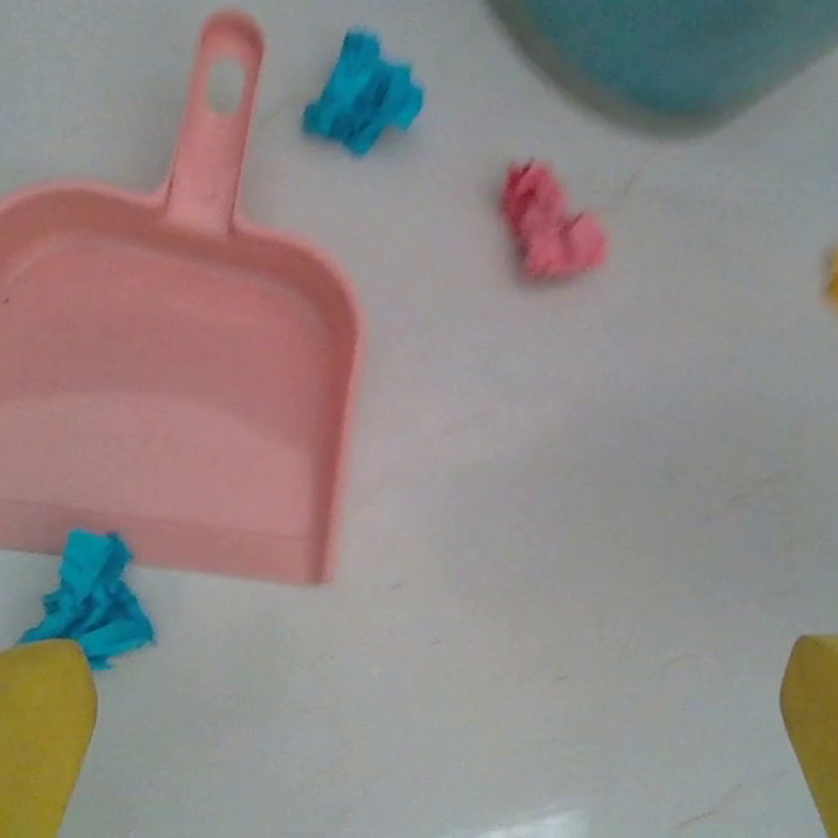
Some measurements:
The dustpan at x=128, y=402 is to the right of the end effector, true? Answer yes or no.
no
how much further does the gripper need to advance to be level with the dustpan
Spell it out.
sixteen centimetres
